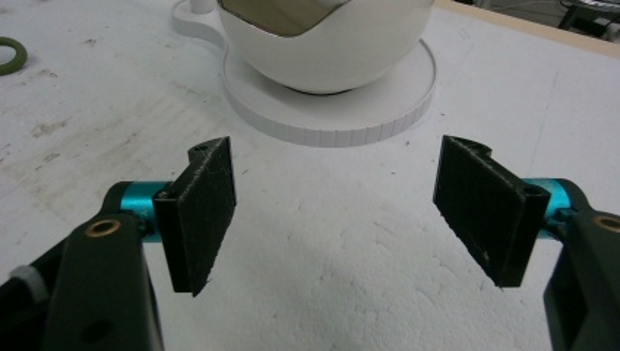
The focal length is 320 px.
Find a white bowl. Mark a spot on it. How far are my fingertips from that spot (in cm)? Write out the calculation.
Where the fingertips would meet: pixel (334, 193), depth ≈ 11.2 cm
White bowl: pixel (326, 60), depth ≈ 17.2 cm
Forward = object depth - fingertip depth = 17.2 - 11.2 = 6.0 cm
Right of the fingertips ≈ 0.1 cm
Down from the fingertips ≈ -6.8 cm
Distance = sqrt(forward^2 + right^2 + down^2) = sqrt(6.0^2 + 0.1^2 + (-6.8)^2) = 9.1 cm
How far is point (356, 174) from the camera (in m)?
0.196
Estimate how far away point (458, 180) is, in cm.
9.7
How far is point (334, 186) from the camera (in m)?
0.190
